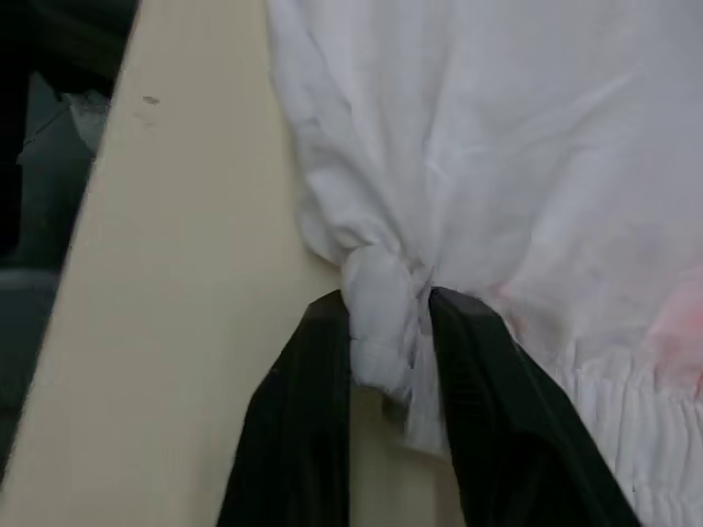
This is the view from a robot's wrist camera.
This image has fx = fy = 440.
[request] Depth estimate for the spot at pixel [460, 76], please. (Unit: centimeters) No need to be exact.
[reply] 12 cm
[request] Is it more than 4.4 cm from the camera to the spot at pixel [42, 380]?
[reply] yes
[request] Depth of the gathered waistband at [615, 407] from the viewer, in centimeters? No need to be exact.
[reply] 9 cm
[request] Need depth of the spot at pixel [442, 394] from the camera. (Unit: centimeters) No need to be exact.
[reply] 8 cm
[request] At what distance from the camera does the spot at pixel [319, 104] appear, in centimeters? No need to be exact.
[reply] 11 cm
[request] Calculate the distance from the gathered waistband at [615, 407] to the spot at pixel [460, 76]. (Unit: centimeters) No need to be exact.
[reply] 9 cm
